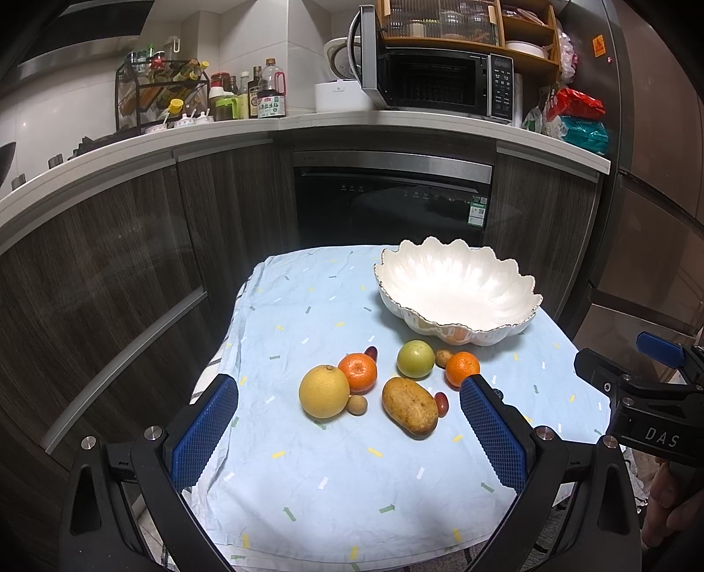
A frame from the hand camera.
Comparing how far the point at <472, 98> and the point at <344, 399> are from the camera, the nearer is the point at <344, 399>.
From the lens, the point at <438, 442> is about 25 cm away.
The estimated depth of the point at <452, 177> from the camera is 61 cm.
Relative to the camera, the point at <350, 310> is deeper than the point at <375, 526> by 26 cm.
The point at <334, 165> lies at roughly 71 cm from the camera.
